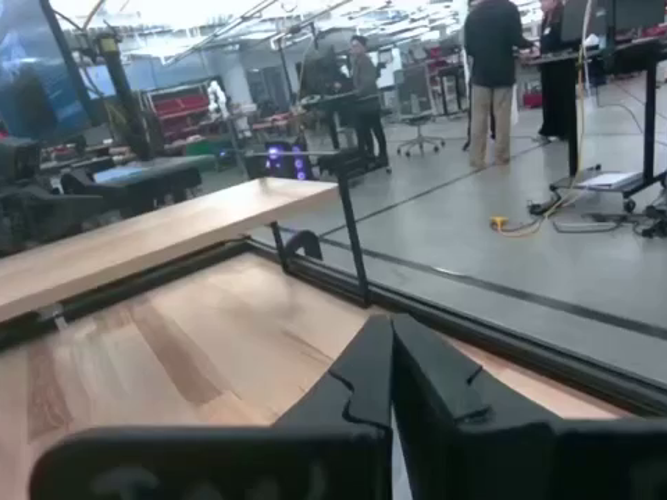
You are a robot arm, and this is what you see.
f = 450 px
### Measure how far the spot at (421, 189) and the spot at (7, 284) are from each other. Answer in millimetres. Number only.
4252

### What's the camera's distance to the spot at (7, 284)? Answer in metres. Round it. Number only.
0.38

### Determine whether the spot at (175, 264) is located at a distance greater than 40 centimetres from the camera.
Yes

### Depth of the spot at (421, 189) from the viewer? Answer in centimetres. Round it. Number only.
443

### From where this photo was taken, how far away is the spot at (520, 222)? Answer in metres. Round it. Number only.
3.10

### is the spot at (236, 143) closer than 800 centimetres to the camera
Yes

